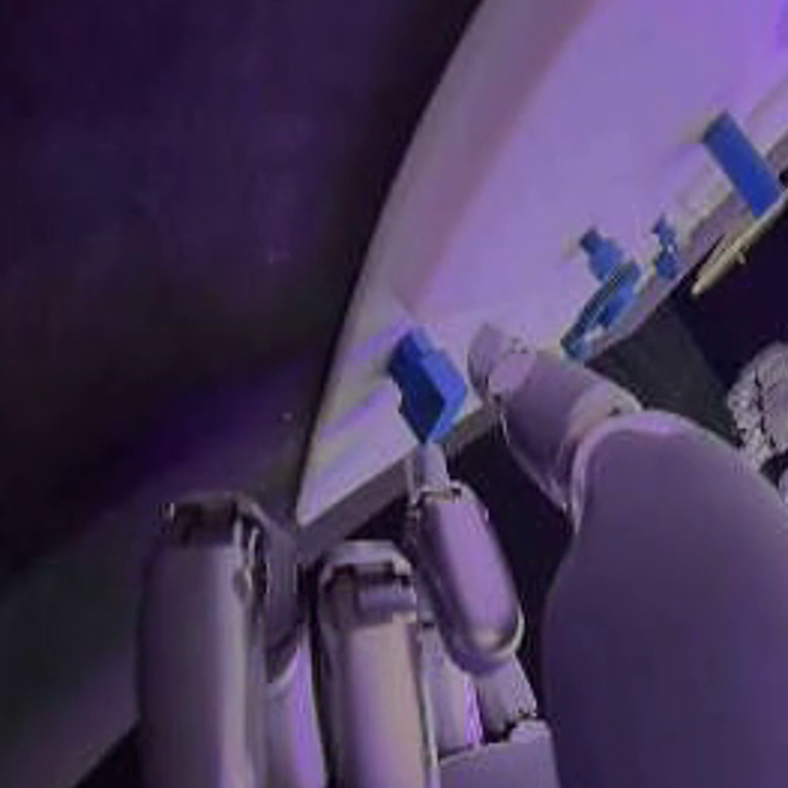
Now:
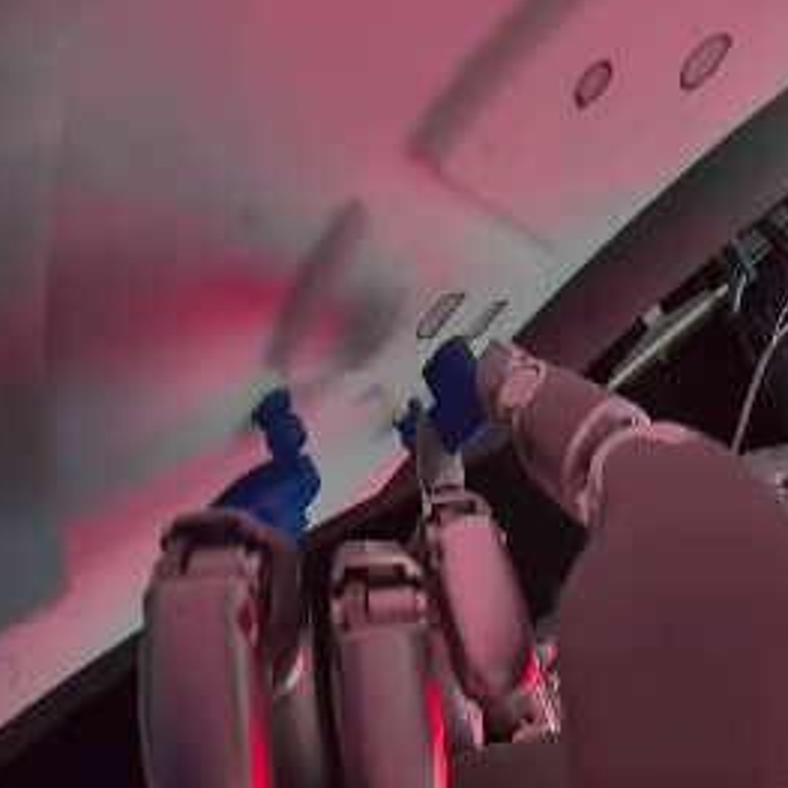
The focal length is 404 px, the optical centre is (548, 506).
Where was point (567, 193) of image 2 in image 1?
[769, 131]
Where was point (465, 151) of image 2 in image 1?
[761, 119]
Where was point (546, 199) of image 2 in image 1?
[764, 134]
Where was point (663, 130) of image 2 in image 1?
out of view
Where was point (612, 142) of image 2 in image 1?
out of view
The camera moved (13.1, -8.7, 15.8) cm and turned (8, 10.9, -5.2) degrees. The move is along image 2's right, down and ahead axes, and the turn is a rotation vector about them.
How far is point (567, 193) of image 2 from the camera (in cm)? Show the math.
In image 1: (769, 131)
Lens distortion: too large to triangulate
Depth ≈ 13.1 cm
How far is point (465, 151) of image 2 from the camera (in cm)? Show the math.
In image 1: (761, 119)
Lens distortion: too large to triangulate
Depth ≈ 8.3 cm
